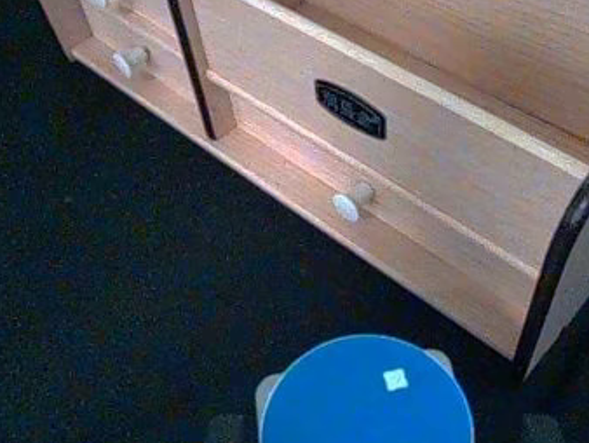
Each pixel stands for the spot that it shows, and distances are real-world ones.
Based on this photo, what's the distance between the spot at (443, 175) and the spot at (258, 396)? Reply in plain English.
I get 8.6 cm.
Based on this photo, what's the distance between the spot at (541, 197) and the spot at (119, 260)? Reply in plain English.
I get 17.1 cm.
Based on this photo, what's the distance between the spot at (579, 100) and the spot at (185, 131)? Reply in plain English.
I get 17.3 cm.
